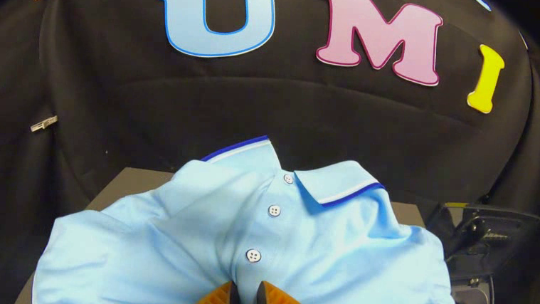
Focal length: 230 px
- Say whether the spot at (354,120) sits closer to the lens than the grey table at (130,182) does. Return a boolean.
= false
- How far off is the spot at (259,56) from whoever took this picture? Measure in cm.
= 57.5
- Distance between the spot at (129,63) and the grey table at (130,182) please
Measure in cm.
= 51.2
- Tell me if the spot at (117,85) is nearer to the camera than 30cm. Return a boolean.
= false
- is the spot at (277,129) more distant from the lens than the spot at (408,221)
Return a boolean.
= true
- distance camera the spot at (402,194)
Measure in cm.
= 78.9
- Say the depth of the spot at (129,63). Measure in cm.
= 55.3
